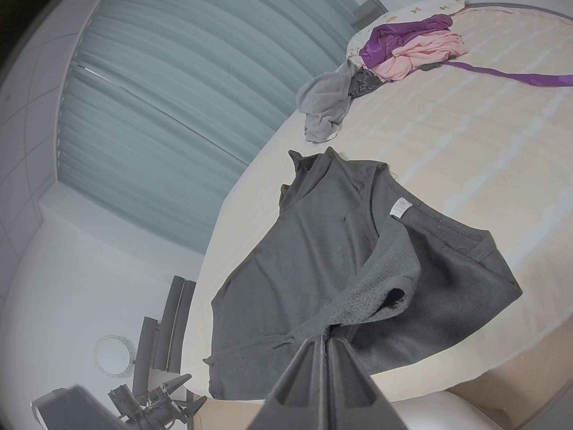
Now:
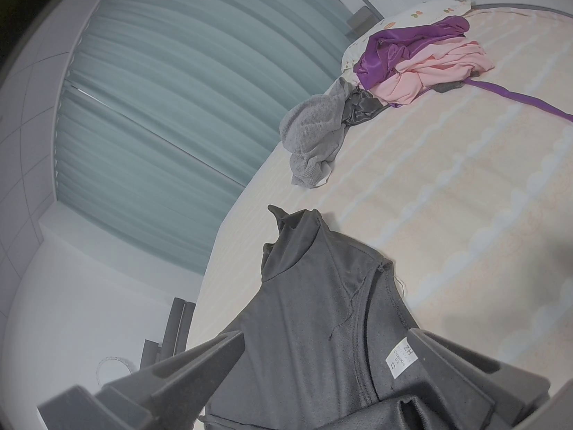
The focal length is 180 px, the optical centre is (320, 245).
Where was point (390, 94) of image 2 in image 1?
[387, 72]
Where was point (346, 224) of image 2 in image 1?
[353, 155]
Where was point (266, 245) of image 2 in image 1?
[283, 186]
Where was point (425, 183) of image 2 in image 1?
[409, 122]
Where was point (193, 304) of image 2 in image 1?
[192, 282]
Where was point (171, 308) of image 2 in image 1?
[171, 286]
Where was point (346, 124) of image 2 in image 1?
[351, 96]
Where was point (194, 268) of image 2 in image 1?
[195, 247]
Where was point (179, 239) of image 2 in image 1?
[181, 217]
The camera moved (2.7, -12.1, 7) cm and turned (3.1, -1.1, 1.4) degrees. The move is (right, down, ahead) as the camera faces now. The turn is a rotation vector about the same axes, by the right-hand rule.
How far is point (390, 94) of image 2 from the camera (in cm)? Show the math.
In image 1: (387, 72)
Lens distortion: too large to triangulate
Depth ~ 26.6 cm
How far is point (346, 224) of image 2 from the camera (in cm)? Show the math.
In image 1: (353, 155)
Lens distortion: too large to triangulate
Depth ~ 24.6 cm
